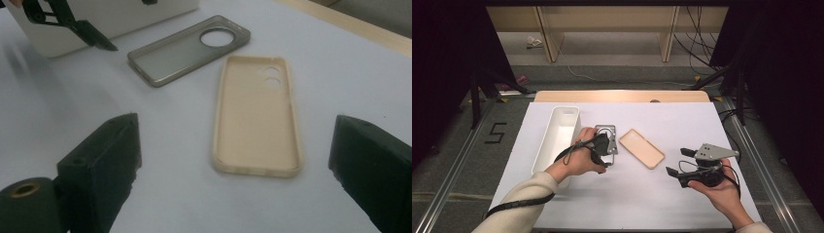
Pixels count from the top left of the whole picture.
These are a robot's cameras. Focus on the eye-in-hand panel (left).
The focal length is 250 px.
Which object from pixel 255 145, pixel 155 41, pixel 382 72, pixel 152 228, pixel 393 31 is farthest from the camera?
pixel 393 31

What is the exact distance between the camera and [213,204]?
20.6 cm

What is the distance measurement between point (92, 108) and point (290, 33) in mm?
296

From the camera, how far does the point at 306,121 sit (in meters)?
0.260

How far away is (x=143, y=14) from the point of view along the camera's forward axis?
1.244 feet

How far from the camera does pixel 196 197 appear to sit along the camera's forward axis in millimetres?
210

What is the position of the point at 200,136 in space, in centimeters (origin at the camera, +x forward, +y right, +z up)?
(25.2, -0.6, -2.0)

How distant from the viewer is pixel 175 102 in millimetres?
286

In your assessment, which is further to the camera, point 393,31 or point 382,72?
point 393,31

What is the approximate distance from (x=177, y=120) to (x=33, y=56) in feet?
0.813

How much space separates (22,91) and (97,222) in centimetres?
31.1

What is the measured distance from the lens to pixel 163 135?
0.254m

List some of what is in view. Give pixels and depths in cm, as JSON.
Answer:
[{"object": "tan case", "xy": [259, 114], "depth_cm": 26.7}]

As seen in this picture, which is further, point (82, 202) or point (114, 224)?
point (114, 224)

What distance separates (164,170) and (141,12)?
0.848 ft

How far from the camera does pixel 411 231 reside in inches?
2.69

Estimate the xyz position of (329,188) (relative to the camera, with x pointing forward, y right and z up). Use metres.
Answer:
(0.210, 0.104, -0.061)

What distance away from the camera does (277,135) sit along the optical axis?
24.9 cm
